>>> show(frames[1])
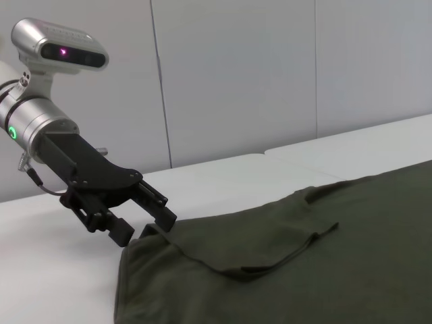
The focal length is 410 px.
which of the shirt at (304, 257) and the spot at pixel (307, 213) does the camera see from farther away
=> spot at pixel (307, 213)
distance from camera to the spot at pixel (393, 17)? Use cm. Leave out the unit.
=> 104.4
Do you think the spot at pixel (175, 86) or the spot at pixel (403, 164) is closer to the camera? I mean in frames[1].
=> spot at pixel (403, 164)
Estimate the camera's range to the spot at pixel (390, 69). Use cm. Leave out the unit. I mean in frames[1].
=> 108.1
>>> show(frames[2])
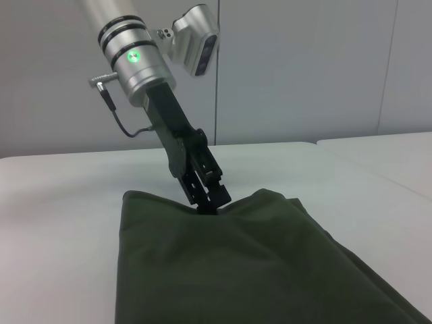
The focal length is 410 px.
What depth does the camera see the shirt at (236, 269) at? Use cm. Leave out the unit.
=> 36.6
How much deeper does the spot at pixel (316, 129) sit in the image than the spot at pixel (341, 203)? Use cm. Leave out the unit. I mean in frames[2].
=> 35.3
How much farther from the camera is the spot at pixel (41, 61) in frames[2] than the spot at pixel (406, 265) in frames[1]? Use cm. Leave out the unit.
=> 29.7
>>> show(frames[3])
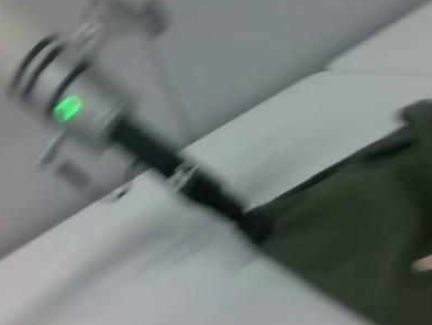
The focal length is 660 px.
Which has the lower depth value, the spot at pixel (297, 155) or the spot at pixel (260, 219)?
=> spot at pixel (260, 219)
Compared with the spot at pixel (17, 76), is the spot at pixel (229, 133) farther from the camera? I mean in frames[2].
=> yes
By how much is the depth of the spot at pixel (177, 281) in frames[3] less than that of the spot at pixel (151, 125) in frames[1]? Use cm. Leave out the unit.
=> 27.7
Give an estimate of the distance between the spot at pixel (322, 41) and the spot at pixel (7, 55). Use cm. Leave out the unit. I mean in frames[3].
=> 56.5
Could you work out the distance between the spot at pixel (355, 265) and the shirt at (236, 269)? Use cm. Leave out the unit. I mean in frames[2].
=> 11.1
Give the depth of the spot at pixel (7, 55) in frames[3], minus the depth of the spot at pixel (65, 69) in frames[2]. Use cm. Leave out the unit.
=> -19.4
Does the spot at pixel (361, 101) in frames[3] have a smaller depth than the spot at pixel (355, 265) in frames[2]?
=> no
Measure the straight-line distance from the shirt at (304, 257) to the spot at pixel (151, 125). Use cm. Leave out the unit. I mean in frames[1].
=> 50.7
